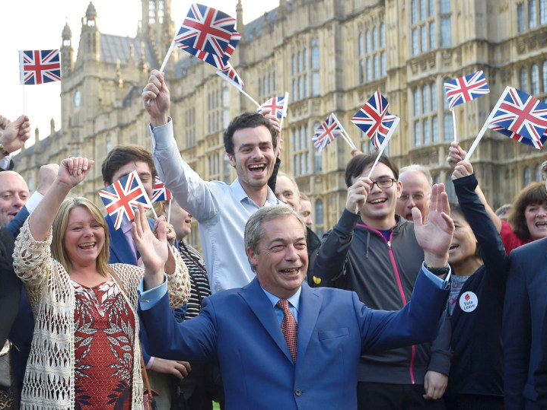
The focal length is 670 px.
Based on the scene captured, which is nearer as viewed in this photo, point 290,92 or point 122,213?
point 122,213

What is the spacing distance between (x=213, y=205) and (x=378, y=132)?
2.91 meters

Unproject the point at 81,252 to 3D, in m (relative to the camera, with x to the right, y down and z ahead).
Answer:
(-0.96, 0.24, 3.36)

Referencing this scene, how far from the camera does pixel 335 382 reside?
2.80 metres

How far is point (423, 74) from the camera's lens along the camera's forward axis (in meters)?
17.7

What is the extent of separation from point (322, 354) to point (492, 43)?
15.3 meters

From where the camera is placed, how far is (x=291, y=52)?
2341 centimetres

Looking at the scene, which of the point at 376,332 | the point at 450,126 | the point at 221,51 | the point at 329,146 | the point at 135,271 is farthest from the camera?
the point at 329,146

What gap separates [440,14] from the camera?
17383mm

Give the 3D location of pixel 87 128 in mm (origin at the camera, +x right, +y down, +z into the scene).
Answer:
(-12179, -5020, 43646)

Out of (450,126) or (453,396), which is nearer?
(453,396)

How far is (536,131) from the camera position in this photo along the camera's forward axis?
482 cm

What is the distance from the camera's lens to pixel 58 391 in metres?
3.08

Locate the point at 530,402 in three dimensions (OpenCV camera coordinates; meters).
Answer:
(1.25, 0.96, 3.24)

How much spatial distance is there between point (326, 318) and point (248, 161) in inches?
50.9

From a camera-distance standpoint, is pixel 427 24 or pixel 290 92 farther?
pixel 290 92

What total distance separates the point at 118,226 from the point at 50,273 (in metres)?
0.90

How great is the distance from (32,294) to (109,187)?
1.11 m

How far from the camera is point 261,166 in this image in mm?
3916

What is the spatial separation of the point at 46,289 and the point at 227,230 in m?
1.11

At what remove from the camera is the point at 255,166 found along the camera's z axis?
154 inches

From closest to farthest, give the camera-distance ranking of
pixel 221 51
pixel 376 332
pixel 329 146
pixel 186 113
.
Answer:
pixel 376 332 < pixel 221 51 < pixel 329 146 < pixel 186 113

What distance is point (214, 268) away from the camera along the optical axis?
3.83 metres
